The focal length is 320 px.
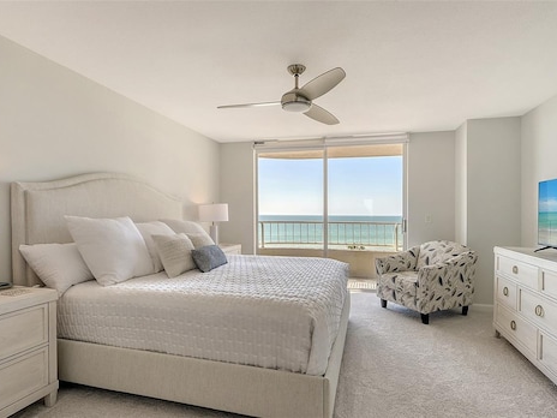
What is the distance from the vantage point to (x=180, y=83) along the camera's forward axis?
287 centimetres

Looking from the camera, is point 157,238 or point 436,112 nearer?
point 157,238

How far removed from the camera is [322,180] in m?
5.30

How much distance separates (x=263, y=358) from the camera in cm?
174

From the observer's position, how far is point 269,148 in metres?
5.26

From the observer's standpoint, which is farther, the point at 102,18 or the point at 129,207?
the point at 129,207

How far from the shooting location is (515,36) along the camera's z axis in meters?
2.04

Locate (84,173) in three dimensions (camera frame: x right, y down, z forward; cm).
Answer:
(-169, -31, 280)

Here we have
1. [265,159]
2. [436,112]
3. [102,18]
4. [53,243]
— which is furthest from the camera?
[265,159]

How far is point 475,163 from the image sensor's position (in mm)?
3973

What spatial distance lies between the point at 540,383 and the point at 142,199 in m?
3.75

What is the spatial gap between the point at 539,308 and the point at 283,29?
2.65m

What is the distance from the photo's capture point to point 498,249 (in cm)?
304

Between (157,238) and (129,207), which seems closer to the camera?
(157,238)

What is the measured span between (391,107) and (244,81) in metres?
1.71

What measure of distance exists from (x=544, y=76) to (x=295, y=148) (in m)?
3.19

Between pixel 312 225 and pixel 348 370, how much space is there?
3.54 metres

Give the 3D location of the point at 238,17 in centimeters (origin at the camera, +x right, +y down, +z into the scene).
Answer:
(-23, -112, 188)

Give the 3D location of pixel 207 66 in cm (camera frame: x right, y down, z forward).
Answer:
(-56, -111, 252)

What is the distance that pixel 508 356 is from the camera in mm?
2676

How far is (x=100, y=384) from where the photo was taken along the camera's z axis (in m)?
2.02

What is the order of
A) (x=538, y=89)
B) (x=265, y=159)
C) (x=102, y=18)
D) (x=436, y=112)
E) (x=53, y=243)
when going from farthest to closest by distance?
1. (x=265, y=159)
2. (x=436, y=112)
3. (x=538, y=89)
4. (x=53, y=243)
5. (x=102, y=18)

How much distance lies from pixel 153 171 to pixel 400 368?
318 cm
